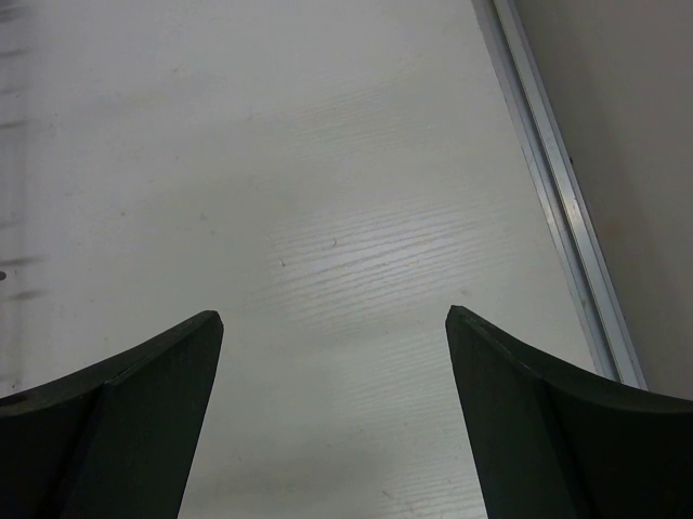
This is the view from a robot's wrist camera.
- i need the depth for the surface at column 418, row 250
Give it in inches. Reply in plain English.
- The depth is 11.2 inches.
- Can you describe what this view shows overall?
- A mostly bare, pale surface fills the view, with a few small specks and marks on it. A silvery metal strip runs along the right side, with a plain greyish area beyond it. Two dark gripper fingers reach in from the lower corners.
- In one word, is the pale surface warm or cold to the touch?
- Unknown
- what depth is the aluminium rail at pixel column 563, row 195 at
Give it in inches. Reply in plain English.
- Its depth is about 11.8 inches.
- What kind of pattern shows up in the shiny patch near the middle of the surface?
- Faint, roughly parallel streaks
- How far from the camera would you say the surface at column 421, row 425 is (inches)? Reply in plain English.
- That's 10.4 inches.
